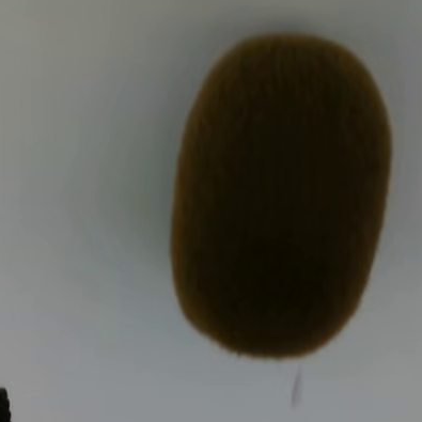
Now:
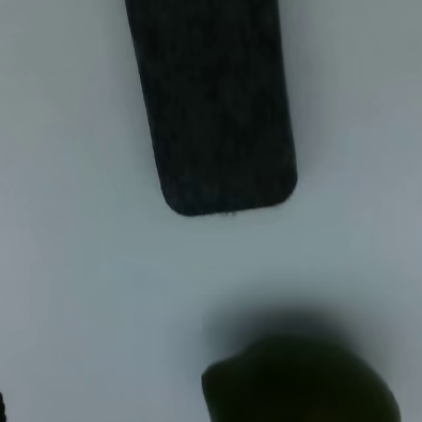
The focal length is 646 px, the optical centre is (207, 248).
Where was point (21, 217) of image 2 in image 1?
[342, 380]
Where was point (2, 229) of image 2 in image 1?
[314, 392]
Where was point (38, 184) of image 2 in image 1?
[373, 342]
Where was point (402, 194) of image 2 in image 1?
out of view
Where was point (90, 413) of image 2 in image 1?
out of view
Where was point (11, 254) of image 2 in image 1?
out of view
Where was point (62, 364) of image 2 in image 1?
out of view
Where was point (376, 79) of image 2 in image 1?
out of view
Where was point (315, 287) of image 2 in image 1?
out of view
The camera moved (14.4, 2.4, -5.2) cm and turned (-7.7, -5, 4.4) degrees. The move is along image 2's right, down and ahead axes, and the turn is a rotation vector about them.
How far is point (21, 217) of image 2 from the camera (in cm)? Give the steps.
Same point in image 1: (342, 380)
Lens distortion: small
With the camera's turn undone = (342, 380) rotated by (7.7, 5, -4.4) degrees = (406, 281)
Disparity in x = 406 - 21 = 385 px
Pixels from centre = 406 - 207 = 199 px
Depth = (focal length * move right - pixels from centre * move ahead) / disparity = (646 * 14.4 - 199 * (-5.2)) / 385 = (9302.4 - (-1034.8)) / 385 = 10337.2 / 385 = 26.8 cm
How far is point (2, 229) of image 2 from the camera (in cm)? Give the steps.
Same point in image 1: (314, 392)
Lens distortion: small
With the camera's turn undone = (314, 392) rotated by (7.7, 5, -4.4) degrees = (378, 294)
Disparity in x = 378 - 2 = 376 px
Pixels from centre = 378 - 207 = 171 px
Depth = (focal length * move right - pixels from centre * move ahead) / disparity = (646 * 14.4 - 171 * (-5.2)) / 376 = (9302.4 - (-889.2)) / 376 = 10191.6 / 376 = 27.1 cm
